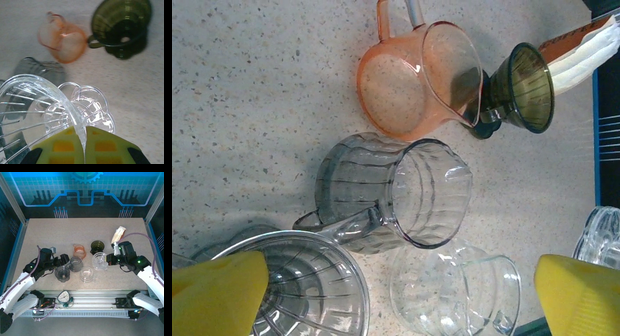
Comparing the grey dripper at [312, 287] with pixel [278, 172], the nearer to the camera is the grey dripper at [312, 287].
From where the picture was taken, pixel [210, 178] is about 191 millimeters away.
Pixel [372, 129] has a depth from the camera of 276 millimeters.
The estimated depth of pixel [394, 228] from the camera is 174 millimeters.
The estimated depth of pixel [245, 120] from the camera is 207 millimeters.
